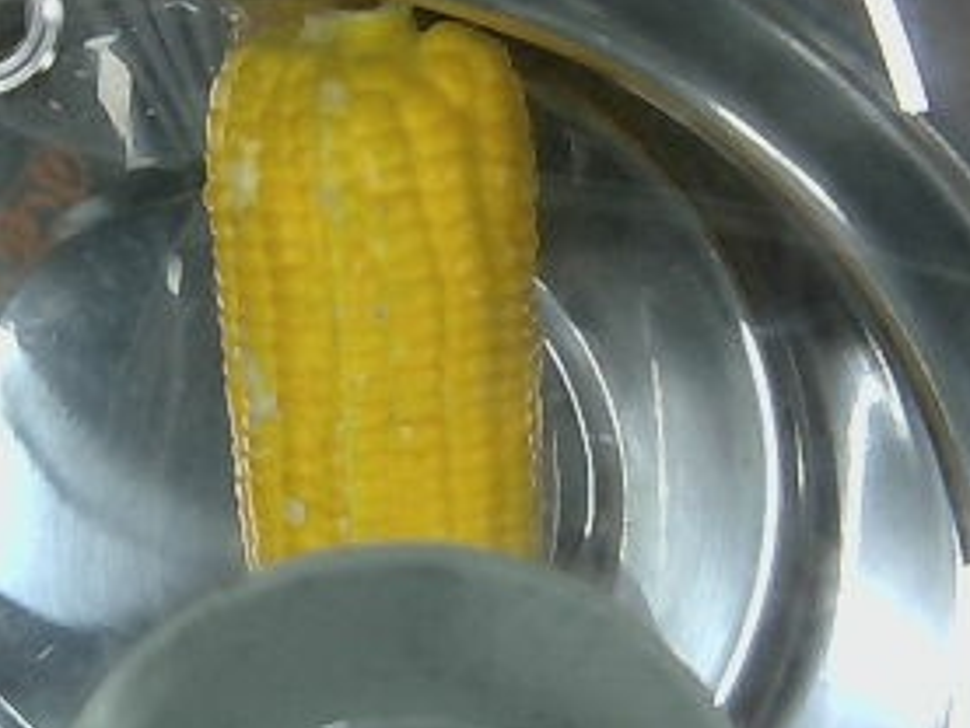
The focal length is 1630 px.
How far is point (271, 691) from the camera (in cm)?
14.7
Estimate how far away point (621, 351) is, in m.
0.291
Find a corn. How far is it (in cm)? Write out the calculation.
Location: (365, 134)
Edge pixels: (220, 284), (532, 278)
Span in pixels = √((532 − 220)² + (284 − 278)²) = 312 px
Actual span ≈ 4.7 cm
Distance = focal length × actual span / span in pixels = 1630 × 4.7 / 312 = 24.6 cm
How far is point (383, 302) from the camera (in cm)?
23.7
